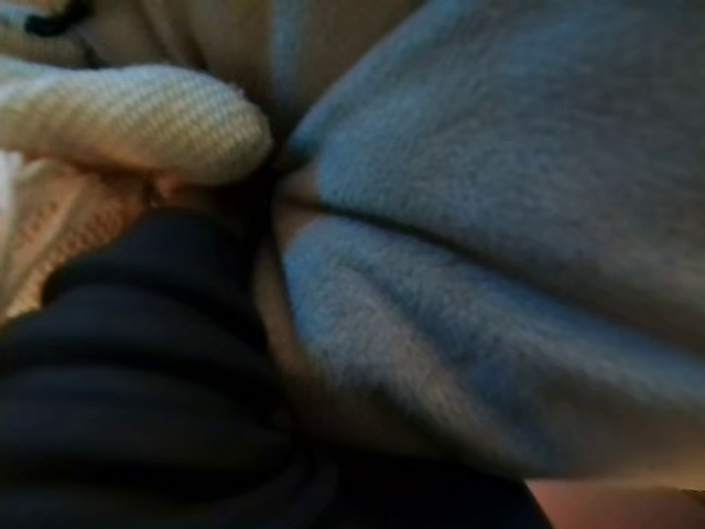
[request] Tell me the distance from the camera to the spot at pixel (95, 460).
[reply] Around 1.7 inches.
